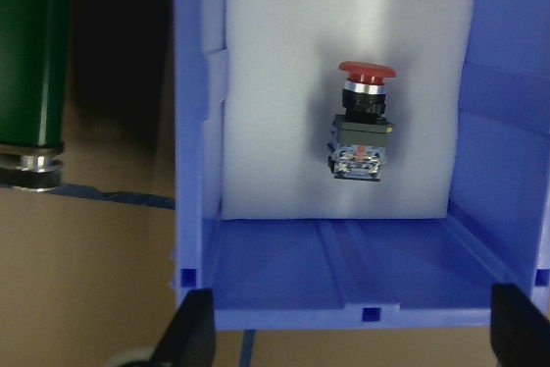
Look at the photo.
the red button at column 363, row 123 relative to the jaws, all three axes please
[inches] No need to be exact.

1 inch to the right, 2 inches up and 6 inches forward to reach the red button at column 363, row 123.

